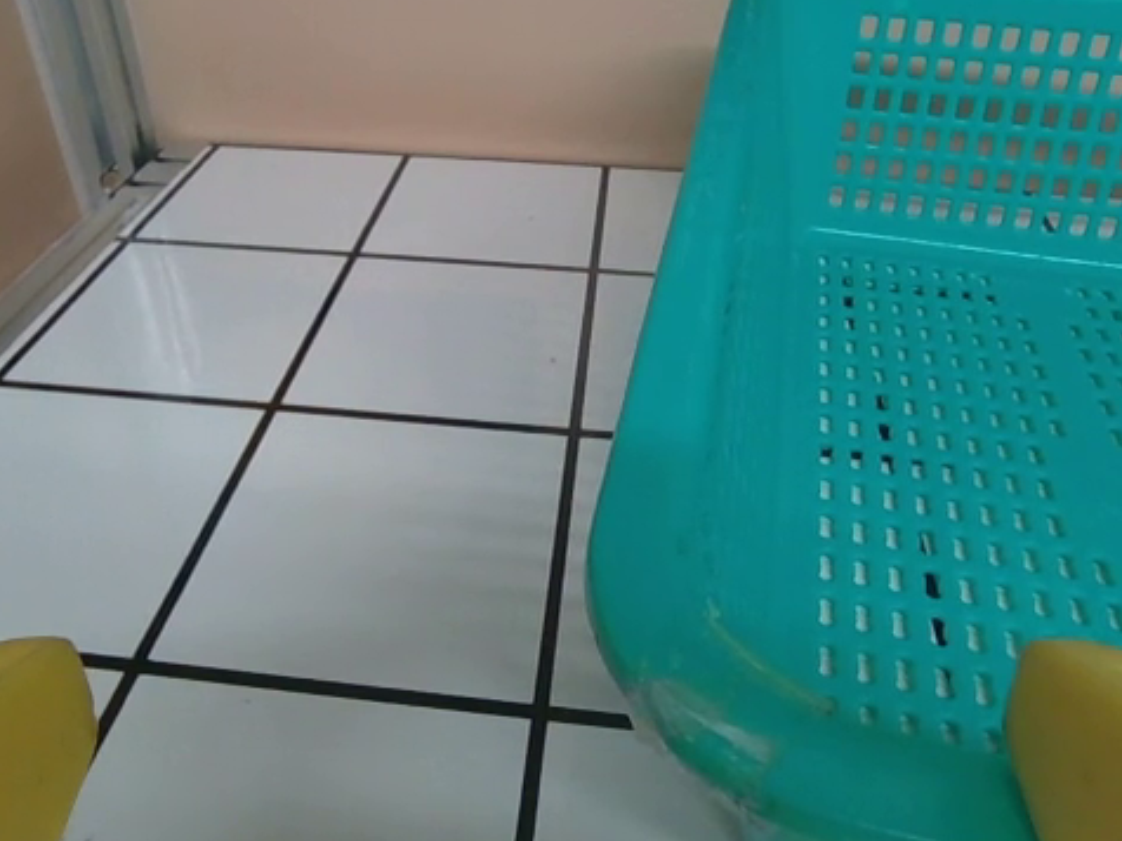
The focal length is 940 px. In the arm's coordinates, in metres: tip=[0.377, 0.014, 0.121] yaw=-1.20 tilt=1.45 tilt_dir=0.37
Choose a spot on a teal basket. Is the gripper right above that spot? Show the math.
Teal basket: at (960, 404)
Spot straight below the gripper: below the picture
Offset right in the picture ≈ 0.139 m
Offset up in the picture ≈ 0.186 m
Picture right, in the arm's axes = (cos(yaw), sin(yaw)) = (cos(-1.20), sin(-1.20)) = (0.362, -0.932)
Picture up, in the arm's axes = (-sin(yaw), cos(yaw)) = (0.932, 0.362)
Move = offset right × picture right + offset up × picture up = 0.139 × (0.362, -0.932) + 0.186 × (0.932, 0.362) = (0.224, -0.062) m
Goal = tip + move = (0.377, 0.014) + (0.224, -0.062) = (0.601, -0.048) m
Length of the move = √(0.224² + (-0.062)²) = 0.232 m
Lined up (within 0.02 m)? 0.232 ≥ 0.02, so no
